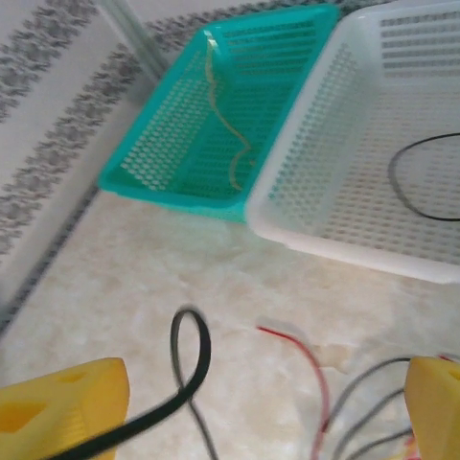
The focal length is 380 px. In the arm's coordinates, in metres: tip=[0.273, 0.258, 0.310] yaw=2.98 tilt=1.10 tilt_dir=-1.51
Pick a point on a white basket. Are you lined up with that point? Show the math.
White basket: pixel (370, 251)
Spot straight below the gripper: (408, 456)
Gap right in the image ≈ 0.012 m (measured in the arm's xy plane; from this camera angle, the point appears left of the landing spot)
Gap up in the image ≈ 0.141 m
Image right, in the arm's axes = (cos(yaw), sin(yaw)) = (cos(2.98), sin(2.98)) = (-0.987, 0.161)
Image up, in the arm's axes = (-sin(yaw), cos(yaw)) = (-0.161, -0.987)
Move = gap right · image right + gap up · image up = 0.012 · (-0.987, 0.161) + 0.141 · (-0.161, -0.987) = (-0.035, -0.137) m
Goal = tip + move = (0.273, 0.258) + (-0.035, -0.137) = (0.238, 0.121) m
Distance to move = √((-0.035)² + (-0.137)²) = 0.141 m
Lined up (within 0.02 m)? 0.141 ≥ 0.02, so no
